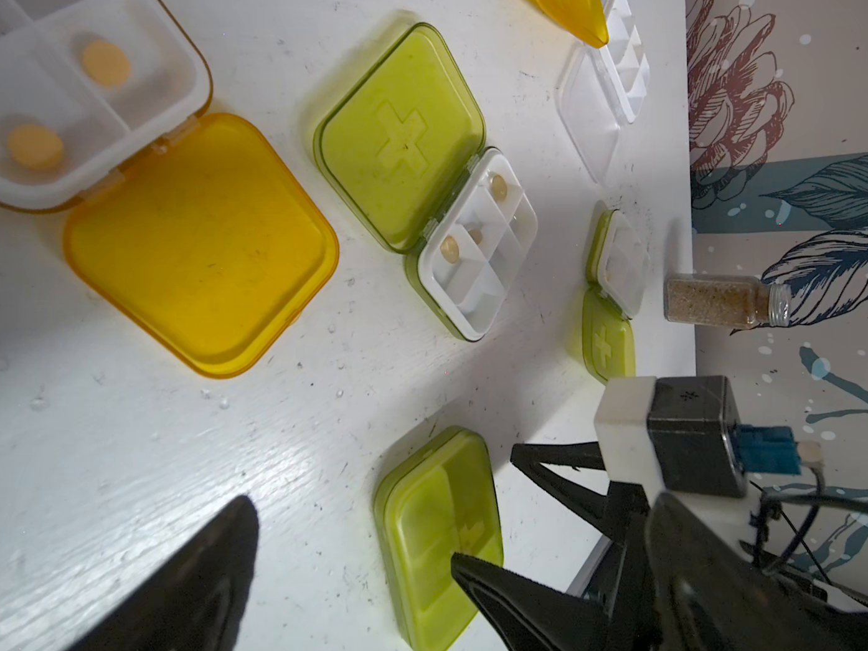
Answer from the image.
If the camera were pointing due north, would the orange-yellow lid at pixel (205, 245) be west or east of the lime-lidded pillbox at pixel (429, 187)?
Answer:
west
Suppose someone mistakenly exchanged the positions of the orange-yellow lid and the lime-lidded pillbox. Would the lime-lidded pillbox end up on the left or right of the orange-yellow lid from this camera's view?
Answer:
left
If two balls were rolled at equal speed straight from the camera, one to the lime-lidded pillbox and one to the orange-yellow lid, which object would be hit later, the orange-yellow lid or the lime-lidded pillbox?
Answer:
the lime-lidded pillbox
In a nearest-first ordering of the orange-yellow lid and the lime-lidded pillbox by distance from the camera, would placing the lime-lidded pillbox first be wrong or correct?
Answer:
wrong
